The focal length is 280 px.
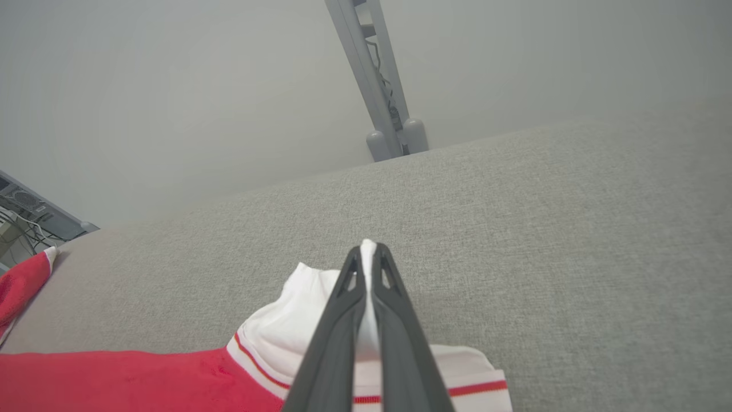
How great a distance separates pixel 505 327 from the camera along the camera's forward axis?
0.145 metres

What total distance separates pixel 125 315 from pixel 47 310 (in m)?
0.199

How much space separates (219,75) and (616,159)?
1.867 ft

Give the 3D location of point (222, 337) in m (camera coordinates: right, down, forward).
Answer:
(-0.104, 0.079, 0.205)

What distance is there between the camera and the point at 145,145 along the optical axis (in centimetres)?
62.1

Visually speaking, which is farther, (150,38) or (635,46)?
(150,38)

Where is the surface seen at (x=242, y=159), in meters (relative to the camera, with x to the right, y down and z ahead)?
(-0.270, -0.155, 0.624)

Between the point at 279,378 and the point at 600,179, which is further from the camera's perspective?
the point at 600,179

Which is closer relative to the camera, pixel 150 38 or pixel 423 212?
pixel 423 212

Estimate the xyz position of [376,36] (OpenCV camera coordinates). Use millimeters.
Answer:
(18, -299, 429)

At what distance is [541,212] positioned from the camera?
18.4 cm

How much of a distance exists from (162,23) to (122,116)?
244 millimetres

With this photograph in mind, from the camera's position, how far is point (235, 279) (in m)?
0.245

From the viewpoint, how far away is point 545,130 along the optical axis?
24.1cm

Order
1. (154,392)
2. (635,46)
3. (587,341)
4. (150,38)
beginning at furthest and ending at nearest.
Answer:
(150,38) → (635,46) → (154,392) → (587,341)

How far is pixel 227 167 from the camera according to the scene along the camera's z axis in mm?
644

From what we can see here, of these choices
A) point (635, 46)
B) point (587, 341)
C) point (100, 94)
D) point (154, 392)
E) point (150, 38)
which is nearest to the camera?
point (587, 341)

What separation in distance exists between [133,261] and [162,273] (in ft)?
0.273

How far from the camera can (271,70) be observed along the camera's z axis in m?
0.475

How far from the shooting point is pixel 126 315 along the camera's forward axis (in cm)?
27.0

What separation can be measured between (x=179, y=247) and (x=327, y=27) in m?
0.374

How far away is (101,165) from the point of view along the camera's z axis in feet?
2.229

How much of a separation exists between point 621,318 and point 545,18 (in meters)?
0.438
